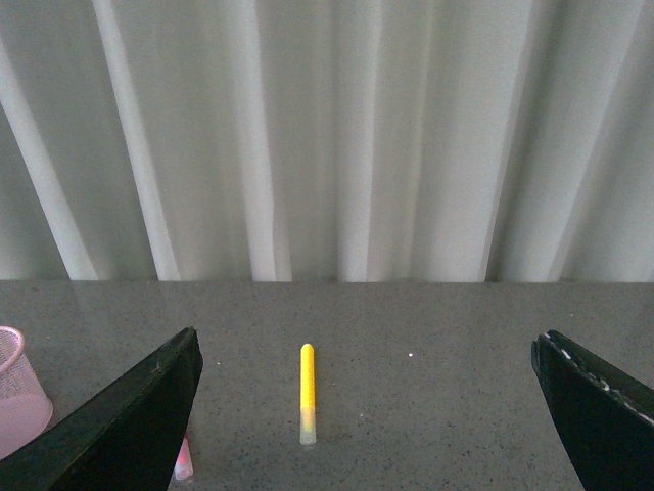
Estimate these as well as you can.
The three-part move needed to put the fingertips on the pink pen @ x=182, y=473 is 14.1 cm to the left, 29.3 cm down and 14.2 cm forward.
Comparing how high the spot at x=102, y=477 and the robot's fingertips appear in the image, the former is lower.
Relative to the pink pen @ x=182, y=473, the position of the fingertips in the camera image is higher.
